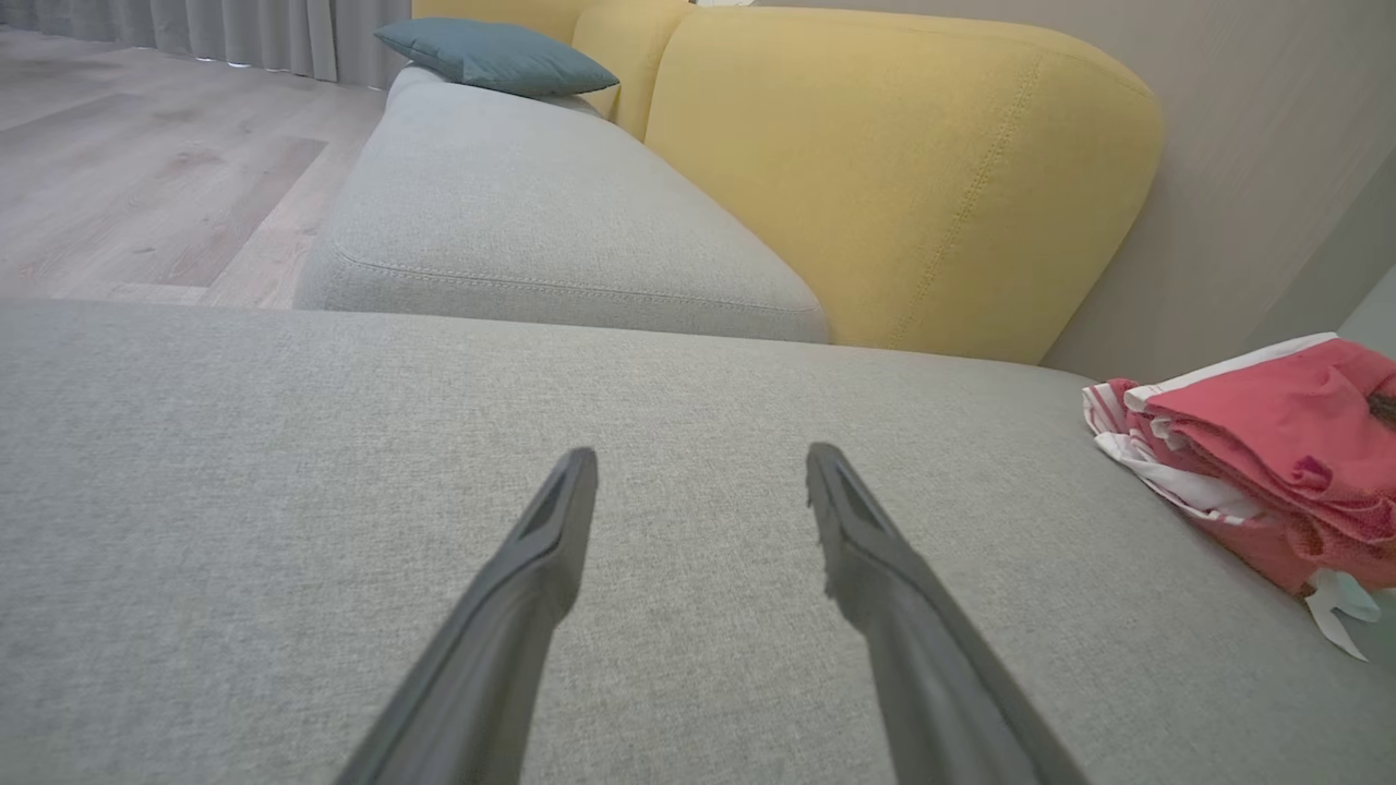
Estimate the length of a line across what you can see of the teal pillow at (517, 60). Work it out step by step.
Real size ≈ 66.0 cm
Edge pixels: (377, 32), (617, 80)
Size in pixels = √((617 - 377)² + (80 - 32)²) = 245 px
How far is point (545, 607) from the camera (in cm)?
7.9
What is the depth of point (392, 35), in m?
1.39
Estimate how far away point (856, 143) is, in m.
0.68
